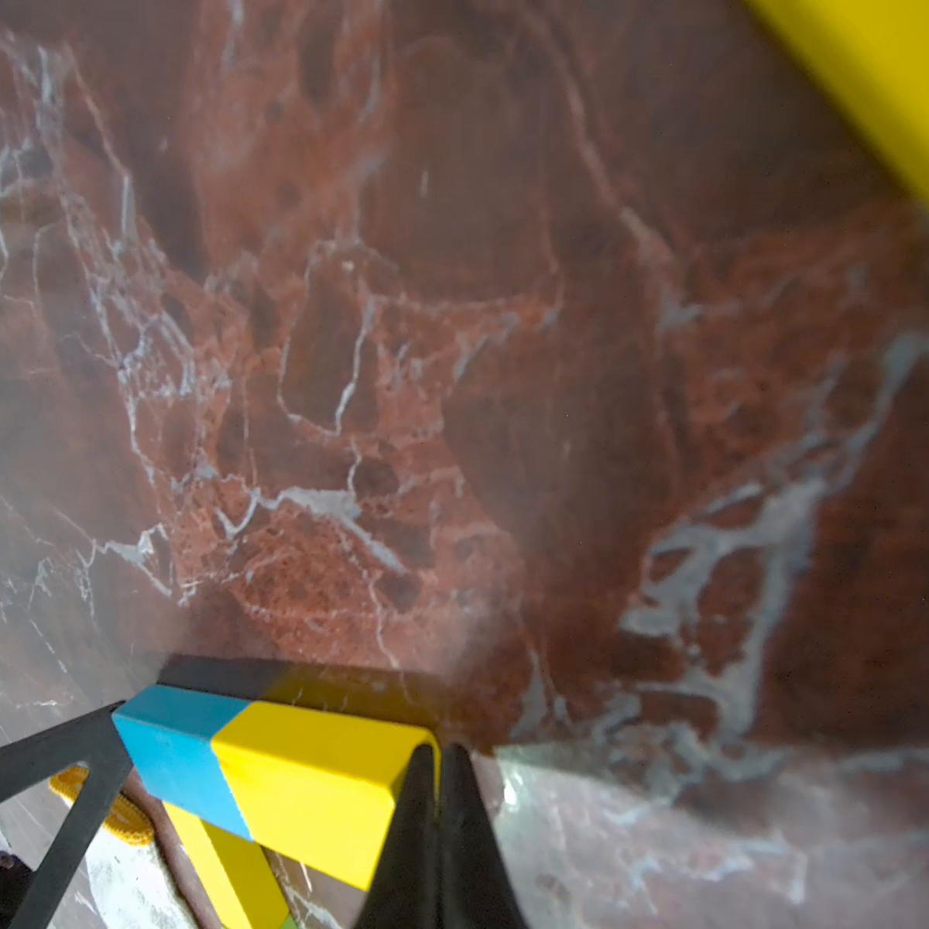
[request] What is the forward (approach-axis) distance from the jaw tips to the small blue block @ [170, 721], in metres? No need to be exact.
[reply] Approx. 0.04 metres.
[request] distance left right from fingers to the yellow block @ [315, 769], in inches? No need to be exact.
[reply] 1 inch left.
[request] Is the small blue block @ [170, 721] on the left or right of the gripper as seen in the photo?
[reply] Left.
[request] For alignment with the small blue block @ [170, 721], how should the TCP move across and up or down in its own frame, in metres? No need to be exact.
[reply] Move the gripper 0.07 metres to the left and 0.04 metres down.
